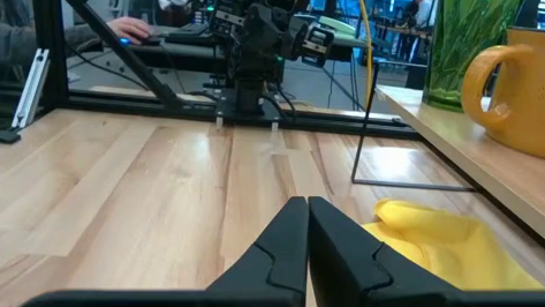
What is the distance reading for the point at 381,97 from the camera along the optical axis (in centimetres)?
49.1

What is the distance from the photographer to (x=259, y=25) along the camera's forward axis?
21.19 inches

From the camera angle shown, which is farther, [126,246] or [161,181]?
[161,181]

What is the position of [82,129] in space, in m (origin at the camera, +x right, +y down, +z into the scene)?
(-0.312, -0.039, 0.614)

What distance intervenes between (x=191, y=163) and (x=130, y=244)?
19.7 cm

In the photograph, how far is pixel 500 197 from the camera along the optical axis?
248mm

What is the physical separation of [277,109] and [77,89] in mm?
399

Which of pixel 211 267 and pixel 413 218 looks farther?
pixel 413 218

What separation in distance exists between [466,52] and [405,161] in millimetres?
295

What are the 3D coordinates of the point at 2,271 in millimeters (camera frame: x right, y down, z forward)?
(-229, 100, 318)

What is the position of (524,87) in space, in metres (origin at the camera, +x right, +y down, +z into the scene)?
(0.205, -0.054, 0.298)

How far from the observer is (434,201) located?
0.532 m

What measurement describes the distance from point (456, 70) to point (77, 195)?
455 mm

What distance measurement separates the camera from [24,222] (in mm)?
381

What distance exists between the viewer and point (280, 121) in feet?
2.407

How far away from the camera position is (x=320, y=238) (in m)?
0.086

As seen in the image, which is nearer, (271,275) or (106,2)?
(271,275)

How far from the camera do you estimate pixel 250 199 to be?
18.77 inches

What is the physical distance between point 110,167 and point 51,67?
288mm

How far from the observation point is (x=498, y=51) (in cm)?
30.2

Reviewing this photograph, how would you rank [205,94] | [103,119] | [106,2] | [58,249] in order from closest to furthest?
[58,249]
[103,119]
[205,94]
[106,2]

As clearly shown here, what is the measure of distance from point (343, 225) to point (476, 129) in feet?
1.096

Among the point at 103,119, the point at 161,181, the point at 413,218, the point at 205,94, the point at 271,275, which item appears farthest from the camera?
the point at 205,94
